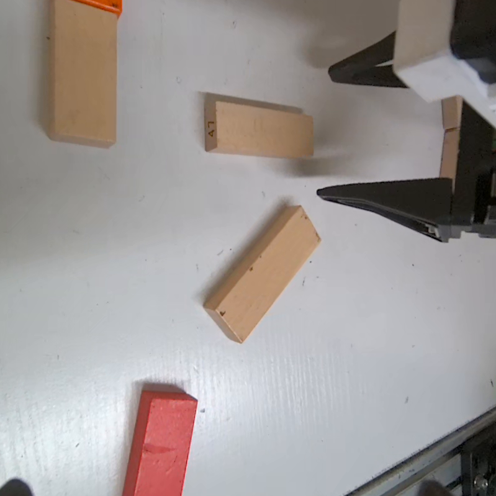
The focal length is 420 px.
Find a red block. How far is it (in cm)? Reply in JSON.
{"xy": [154, 484], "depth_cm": 22.3}
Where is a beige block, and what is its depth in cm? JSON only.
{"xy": [253, 285], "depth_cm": 25.0}
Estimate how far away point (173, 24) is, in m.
0.23
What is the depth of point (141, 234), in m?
0.23
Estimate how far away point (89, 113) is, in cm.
19.8
